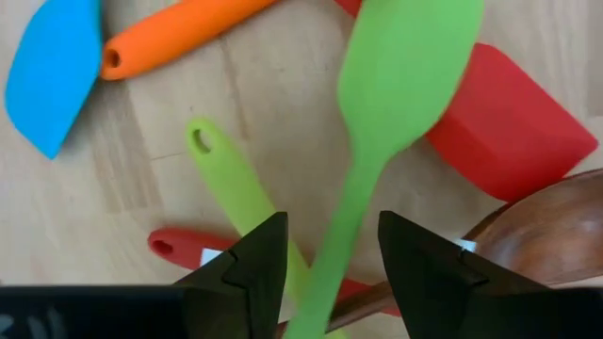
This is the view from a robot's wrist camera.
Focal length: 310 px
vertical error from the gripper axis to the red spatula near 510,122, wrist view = Up by 3.3 cm
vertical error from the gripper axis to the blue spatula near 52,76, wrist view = Up by 4.9 cm
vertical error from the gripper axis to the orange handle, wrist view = Up by 6.6 cm
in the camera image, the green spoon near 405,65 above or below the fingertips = Above
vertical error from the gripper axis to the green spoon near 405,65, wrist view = Up by 5.4 cm
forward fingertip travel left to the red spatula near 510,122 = 1.9 cm
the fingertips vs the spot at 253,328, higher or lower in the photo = Higher
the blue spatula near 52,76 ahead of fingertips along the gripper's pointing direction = 4.3 cm
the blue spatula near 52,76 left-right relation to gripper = Left
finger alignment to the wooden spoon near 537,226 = Right by 7.6 cm / down by 0.2 cm
